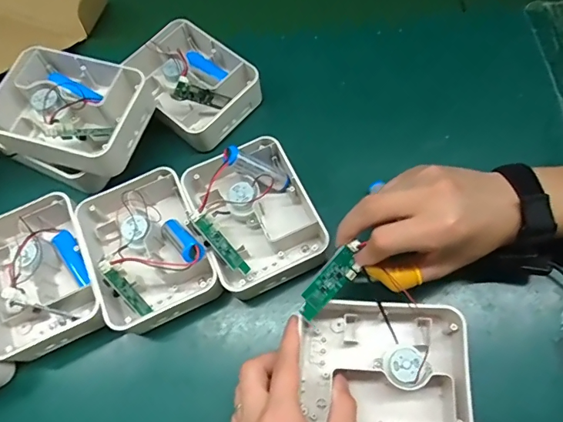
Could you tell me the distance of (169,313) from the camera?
14.93 inches

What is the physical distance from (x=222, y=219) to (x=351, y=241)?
0.462 ft

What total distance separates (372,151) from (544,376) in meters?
0.602

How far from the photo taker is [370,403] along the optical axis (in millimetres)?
348

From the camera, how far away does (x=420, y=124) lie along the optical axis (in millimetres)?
773

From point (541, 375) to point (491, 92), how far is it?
15.33 inches

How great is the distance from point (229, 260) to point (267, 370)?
94 millimetres

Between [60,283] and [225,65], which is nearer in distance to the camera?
[60,283]

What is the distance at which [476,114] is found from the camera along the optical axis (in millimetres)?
661

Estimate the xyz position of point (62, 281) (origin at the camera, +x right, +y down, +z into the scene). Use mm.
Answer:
(-204, 66, 413)

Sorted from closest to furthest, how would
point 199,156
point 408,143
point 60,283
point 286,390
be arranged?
1. point 286,390
2. point 60,283
3. point 199,156
4. point 408,143

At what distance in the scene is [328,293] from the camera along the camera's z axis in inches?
13.15

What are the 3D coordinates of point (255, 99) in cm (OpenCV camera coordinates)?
(-2.7, -11.7, 46.3)

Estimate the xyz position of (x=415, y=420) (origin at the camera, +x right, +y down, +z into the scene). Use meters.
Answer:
(0.105, 0.165, 0.342)

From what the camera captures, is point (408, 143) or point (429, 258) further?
point (408, 143)

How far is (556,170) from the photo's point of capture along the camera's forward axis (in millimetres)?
327

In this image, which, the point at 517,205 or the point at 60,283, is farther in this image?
the point at 60,283

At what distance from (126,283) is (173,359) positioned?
0.271 ft

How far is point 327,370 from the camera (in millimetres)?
362

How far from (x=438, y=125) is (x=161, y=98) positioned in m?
0.485

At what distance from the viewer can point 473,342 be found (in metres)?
0.376

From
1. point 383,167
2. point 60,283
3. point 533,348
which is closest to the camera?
point 533,348

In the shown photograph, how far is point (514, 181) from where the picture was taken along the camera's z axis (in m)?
0.328
